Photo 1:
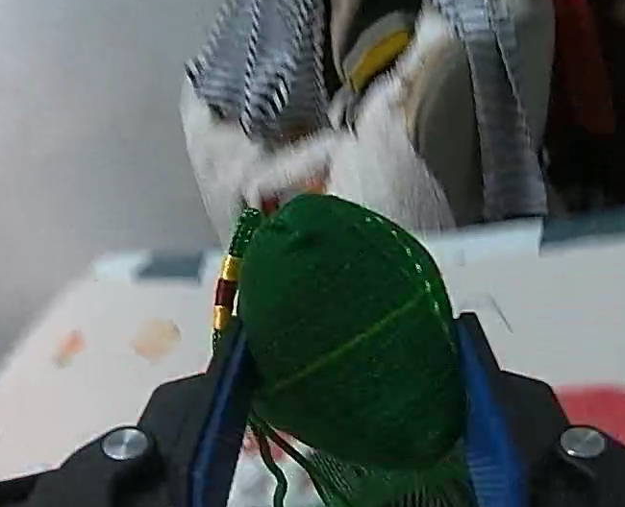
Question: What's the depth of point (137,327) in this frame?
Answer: ~584 mm

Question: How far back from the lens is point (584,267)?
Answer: ~416 mm

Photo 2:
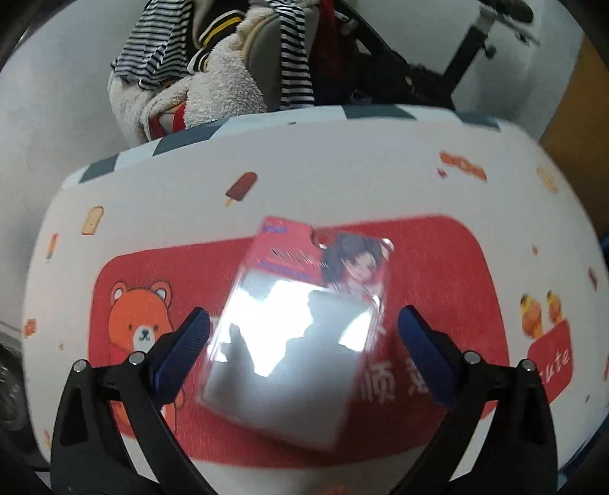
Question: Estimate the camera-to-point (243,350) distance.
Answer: ~143 mm

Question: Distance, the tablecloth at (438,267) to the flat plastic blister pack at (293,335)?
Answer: ~120 mm

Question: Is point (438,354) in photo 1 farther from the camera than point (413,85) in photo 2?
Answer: No

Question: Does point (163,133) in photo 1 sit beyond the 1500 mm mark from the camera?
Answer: No

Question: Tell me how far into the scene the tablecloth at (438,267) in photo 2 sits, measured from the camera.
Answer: ~161 mm

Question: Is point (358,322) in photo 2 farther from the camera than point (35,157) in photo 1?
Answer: No

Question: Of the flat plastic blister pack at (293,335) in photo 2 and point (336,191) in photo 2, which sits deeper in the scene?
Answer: Point (336,191) in photo 2

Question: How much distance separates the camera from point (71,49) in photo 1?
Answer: ~990 mm

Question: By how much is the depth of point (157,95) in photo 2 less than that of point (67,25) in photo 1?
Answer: 540 mm

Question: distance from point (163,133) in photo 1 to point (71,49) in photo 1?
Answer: ~245 mm

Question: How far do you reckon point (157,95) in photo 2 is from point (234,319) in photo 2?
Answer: ~621 mm

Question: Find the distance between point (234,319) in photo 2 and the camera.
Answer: ~154 mm

